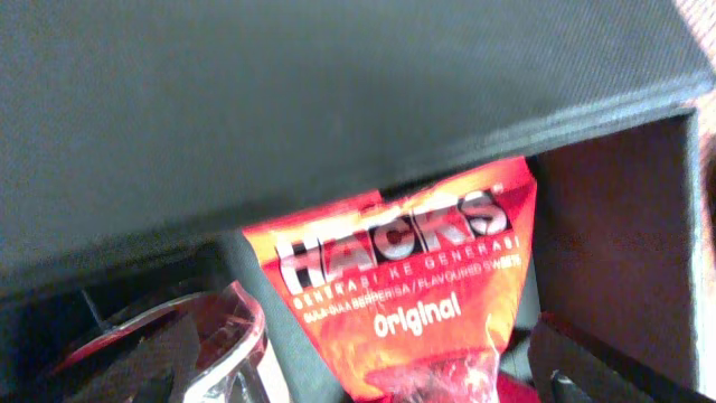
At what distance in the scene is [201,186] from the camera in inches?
2.90

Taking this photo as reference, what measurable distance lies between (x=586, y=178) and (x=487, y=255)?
43 mm

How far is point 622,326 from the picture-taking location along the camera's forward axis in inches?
5.15

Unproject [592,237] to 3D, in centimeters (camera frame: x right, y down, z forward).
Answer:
(8.4, 1.3, 13.1)

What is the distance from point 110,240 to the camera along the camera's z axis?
73 mm

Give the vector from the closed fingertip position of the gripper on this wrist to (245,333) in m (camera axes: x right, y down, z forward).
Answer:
(-0.038, 0.011, 0.026)

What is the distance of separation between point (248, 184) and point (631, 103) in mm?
85

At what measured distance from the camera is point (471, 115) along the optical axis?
0.077 m

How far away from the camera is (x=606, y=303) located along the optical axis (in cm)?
13.5

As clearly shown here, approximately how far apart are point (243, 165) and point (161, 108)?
2.0 cm

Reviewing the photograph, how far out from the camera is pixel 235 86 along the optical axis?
75mm

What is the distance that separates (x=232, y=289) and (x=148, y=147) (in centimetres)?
8.3

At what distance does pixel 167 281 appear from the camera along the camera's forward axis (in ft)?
0.470

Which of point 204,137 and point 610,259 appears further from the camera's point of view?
point 610,259

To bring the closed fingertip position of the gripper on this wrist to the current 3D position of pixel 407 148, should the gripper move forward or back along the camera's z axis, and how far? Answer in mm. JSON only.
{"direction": "back", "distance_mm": 18}

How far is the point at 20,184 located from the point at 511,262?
0.451ft

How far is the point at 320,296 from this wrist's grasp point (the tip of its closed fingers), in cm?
4.1

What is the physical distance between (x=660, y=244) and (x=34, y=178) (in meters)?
0.156

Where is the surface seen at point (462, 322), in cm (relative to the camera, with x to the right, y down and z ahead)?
(3.6, 4.3, 12.8)

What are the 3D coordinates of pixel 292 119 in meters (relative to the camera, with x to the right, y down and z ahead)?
(-0.014, -0.017, 0.075)

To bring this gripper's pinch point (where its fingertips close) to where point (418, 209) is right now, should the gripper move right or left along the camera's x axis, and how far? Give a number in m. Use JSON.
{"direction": "right", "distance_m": 0.023}

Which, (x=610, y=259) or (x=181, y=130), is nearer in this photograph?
(x=181, y=130)

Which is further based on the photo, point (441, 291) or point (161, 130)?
point (441, 291)

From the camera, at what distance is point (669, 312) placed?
0.361 ft

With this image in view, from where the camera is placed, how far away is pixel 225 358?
11.2 centimetres
